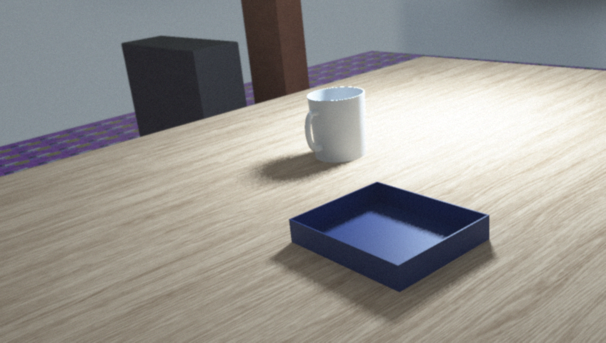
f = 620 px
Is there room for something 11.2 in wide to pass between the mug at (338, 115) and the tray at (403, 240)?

No.

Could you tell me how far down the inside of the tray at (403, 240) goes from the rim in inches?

1.1 in.

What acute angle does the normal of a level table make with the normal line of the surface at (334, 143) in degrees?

88°.

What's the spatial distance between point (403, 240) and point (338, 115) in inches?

12.3 in.

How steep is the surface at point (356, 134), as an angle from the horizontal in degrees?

88°.

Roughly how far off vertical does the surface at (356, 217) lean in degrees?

90°.

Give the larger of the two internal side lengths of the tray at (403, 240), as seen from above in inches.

6.8 in.

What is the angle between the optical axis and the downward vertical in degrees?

70°.

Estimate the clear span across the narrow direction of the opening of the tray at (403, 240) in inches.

5.8 in.

